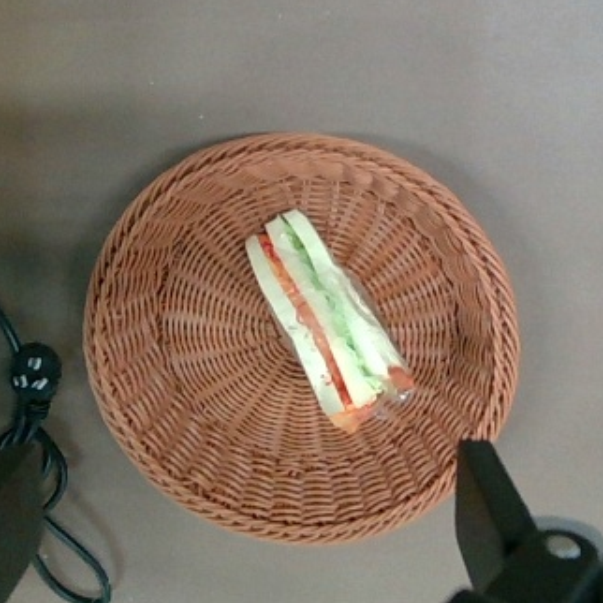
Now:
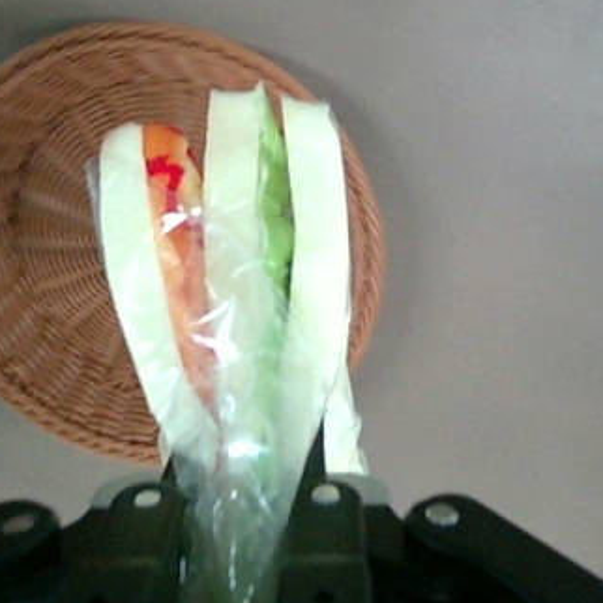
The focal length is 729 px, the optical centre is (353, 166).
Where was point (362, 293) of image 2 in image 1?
[502, 335]
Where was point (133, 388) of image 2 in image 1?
[303, 473]
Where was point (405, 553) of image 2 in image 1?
on the gripper
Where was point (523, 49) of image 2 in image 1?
[591, 74]
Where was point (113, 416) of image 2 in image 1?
[293, 504]
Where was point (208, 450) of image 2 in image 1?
moved
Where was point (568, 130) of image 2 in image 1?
out of view
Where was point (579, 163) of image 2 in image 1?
out of view
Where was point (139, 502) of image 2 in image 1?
on the gripper
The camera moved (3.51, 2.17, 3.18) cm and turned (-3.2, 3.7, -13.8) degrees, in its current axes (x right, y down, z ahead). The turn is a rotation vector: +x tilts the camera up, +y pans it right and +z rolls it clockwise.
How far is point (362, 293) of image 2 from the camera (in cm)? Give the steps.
In image 1: (502, 335)
Lens distortion: small
Without the rotation = (502, 335) rotated by (3.2, -3.7, 13.8) degrees = (414, 316)
Shift in x = 414 - 362 = 52 px
Pixels from centre = 414 - 353 = 61 px
Depth = (focal length · move right - pixels from centre · move ahead) / shift = (729 · 3.51 - 61 · 3.18) / 52 = (2558.79 - 193.98) / 52 = 2364.81 / 52 = 45.5 cm
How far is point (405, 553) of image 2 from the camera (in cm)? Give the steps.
In image 1: it moves with the camera, so can't triangulate
Depth by eye ≈ 10.6 cm
